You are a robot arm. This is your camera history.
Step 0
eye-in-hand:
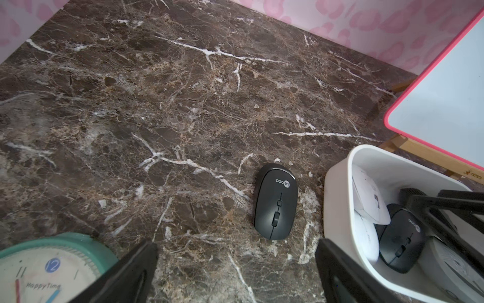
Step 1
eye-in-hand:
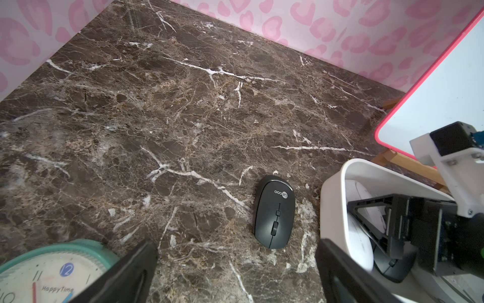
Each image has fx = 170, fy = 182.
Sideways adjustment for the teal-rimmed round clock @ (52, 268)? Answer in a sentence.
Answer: The side-to-side move that centers the gripper on the teal-rimmed round clock @ (52, 268) is 16.7 cm left.
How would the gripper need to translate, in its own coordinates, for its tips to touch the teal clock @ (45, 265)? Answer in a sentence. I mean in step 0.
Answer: The gripper-frame move from the fingertips to the teal clock @ (45, 265) is 16.4 cm left, 5.9 cm down and 2.5 cm forward.
